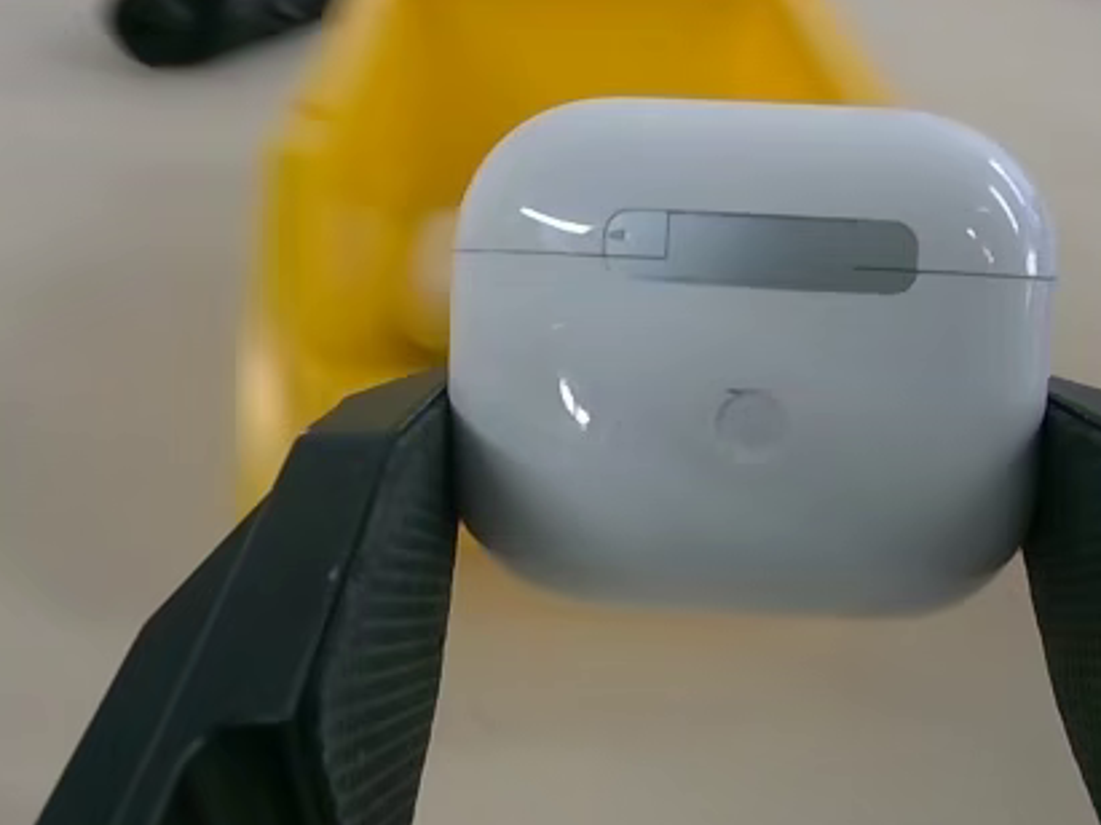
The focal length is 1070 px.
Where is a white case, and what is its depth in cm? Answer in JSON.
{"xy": [751, 328], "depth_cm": 8.7}
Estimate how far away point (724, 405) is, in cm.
8.8
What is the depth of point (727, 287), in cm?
8.7
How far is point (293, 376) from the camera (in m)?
0.191
